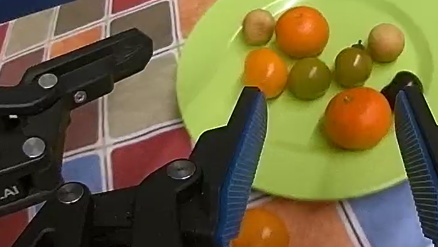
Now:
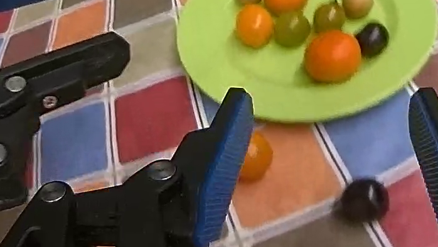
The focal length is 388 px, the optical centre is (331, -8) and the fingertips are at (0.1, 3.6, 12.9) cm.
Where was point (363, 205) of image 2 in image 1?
out of view
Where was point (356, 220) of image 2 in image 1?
out of view
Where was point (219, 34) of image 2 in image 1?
[224, 80]
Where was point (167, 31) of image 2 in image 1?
[166, 70]
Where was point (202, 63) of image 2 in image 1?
[204, 116]
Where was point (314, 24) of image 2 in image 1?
[335, 71]
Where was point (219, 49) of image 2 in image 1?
[224, 99]
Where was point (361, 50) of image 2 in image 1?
[391, 107]
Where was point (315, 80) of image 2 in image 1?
[338, 146]
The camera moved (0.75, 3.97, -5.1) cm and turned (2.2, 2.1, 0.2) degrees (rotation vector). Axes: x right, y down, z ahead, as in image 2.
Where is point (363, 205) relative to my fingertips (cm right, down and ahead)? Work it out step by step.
Same point in image 1: out of view, so can't triangulate
Estimated depth ≈ 19.2 cm
Right of the camera ≈ 1.8 cm
Down from the camera ≈ 11.8 cm
Offset = (right, down, depth) - fingertips = (1.8, 11.8, 19.2) - (0.1, 3.6, 12.9) = (1.7, 8.2, 6.3) cm
Between the fingers? no
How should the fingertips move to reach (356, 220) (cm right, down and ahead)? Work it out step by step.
Same point in image 1: out of view, so can't triangulate
Estimated depth ≈ 19.6 cm
Right of the camera ≈ 1.5 cm
Down from the camera ≈ 13.1 cm
Offset = (right, down, depth) - fingertips = (1.5, 13.1, 19.6) - (0.1, 3.6, 12.9) = (1.4, 9.5, 6.7) cm
Between the fingers? no
